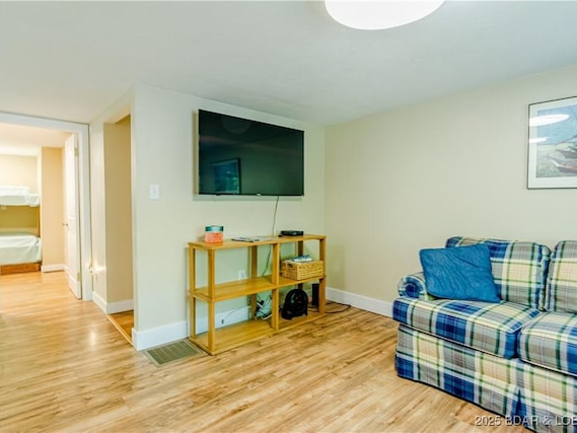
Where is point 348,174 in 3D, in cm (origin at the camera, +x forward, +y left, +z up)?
(372, -70, 48)

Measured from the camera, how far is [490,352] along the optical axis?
69.6 inches

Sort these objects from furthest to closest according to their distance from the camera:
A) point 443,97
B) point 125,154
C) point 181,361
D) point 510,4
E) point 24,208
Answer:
point 24,208 > point 125,154 > point 443,97 > point 181,361 > point 510,4

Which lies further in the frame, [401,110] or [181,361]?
[401,110]

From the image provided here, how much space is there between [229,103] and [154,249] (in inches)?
59.2

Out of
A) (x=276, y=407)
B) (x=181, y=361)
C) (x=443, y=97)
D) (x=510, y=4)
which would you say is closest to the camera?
(x=510, y=4)

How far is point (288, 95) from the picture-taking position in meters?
2.84

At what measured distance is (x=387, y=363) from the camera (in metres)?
2.36

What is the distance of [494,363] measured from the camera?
1.77m

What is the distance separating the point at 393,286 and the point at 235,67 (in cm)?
248

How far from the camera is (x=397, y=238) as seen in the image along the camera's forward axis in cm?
324

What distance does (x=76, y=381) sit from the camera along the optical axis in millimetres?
2151

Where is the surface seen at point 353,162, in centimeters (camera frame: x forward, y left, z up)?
(366, -74, 61)

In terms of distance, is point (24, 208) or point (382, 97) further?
point (24, 208)

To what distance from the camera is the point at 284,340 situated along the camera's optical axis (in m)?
2.78

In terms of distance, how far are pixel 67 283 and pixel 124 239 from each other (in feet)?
6.63

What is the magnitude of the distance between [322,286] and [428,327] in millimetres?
1505

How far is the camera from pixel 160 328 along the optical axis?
2.73m

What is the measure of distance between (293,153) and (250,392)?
233 centimetres

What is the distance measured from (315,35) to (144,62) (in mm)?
1171

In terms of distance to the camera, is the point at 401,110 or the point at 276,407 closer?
the point at 276,407

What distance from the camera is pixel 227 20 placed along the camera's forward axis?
65.5 inches

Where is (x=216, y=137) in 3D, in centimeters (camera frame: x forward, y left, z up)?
(284, 63, 69)
